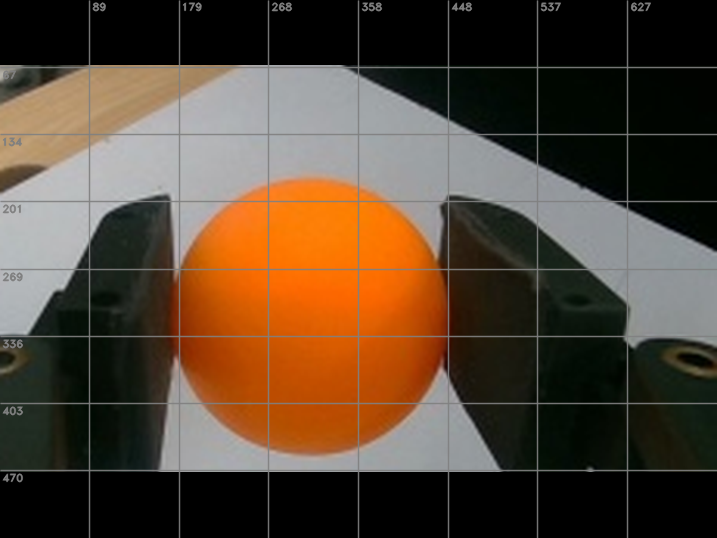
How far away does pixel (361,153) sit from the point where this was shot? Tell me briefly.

Approximately 46.2 centimetres.

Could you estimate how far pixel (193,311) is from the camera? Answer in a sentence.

Pixel (193,311) sits about 10.1 centimetres away.

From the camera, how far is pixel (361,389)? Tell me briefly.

Around 9.9 centimetres.

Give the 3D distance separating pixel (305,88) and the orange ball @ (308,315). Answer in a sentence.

I'd say 43.6 centimetres.

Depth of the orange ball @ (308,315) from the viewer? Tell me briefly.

9.6 centimetres or so.

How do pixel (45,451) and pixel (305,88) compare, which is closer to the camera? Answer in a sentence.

Pixel (45,451) sits closer.

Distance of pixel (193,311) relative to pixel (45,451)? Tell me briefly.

Around 4.4 centimetres, point to point.

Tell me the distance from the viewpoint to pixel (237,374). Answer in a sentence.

Its depth is about 9.8 centimetres.

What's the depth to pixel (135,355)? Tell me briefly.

Close to 7.8 centimetres.

